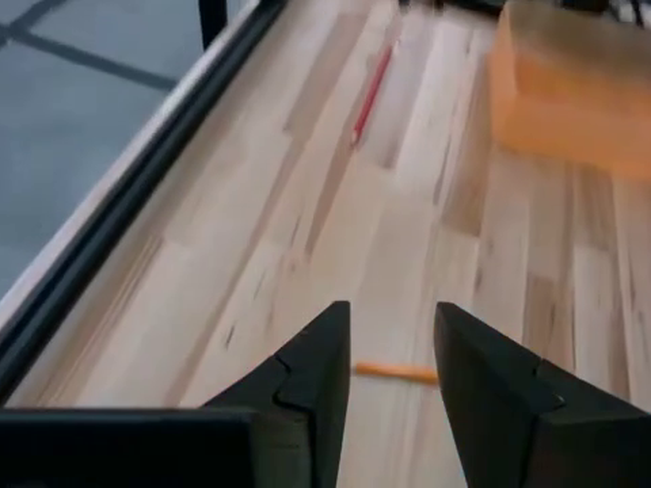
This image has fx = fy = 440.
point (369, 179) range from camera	40.5 cm
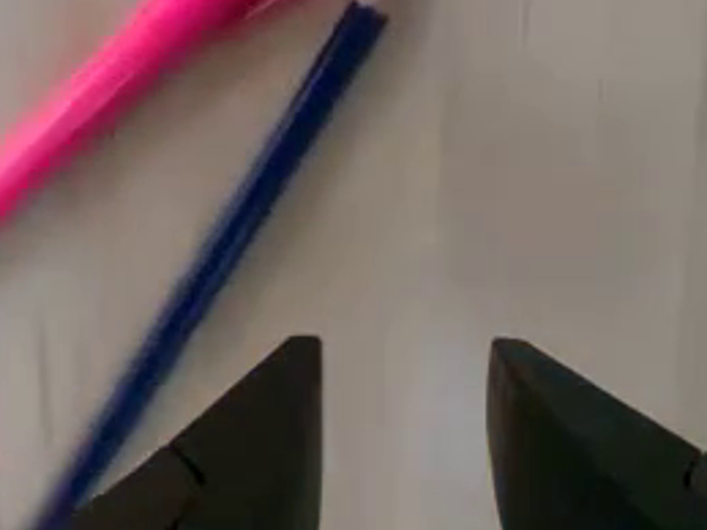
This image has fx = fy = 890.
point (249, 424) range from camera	8.0 cm
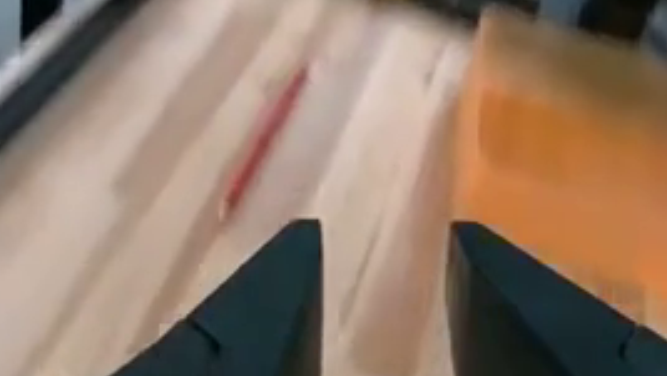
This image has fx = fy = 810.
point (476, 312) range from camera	9.4 cm
